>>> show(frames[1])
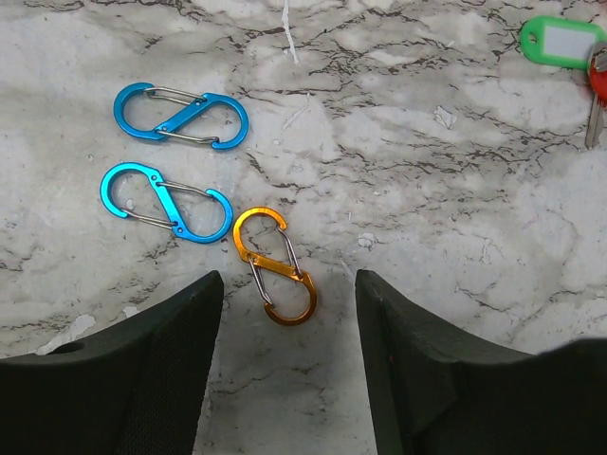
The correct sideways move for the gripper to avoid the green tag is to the left.
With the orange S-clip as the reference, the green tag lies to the right in the picture.
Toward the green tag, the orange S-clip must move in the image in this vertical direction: up.
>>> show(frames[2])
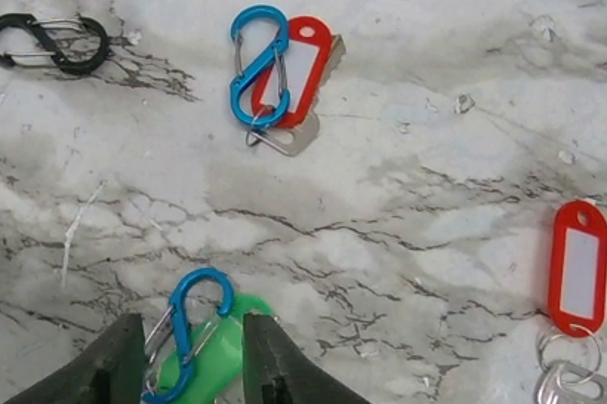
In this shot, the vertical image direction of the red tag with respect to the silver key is up.
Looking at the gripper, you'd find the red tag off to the right in this shot.
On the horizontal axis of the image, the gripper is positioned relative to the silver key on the left.
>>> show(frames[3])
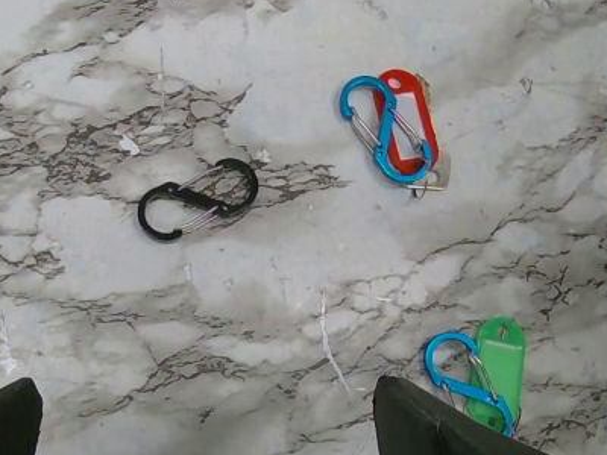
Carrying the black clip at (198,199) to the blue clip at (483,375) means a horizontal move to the right in the frame.
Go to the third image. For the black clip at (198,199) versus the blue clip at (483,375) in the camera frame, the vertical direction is up.
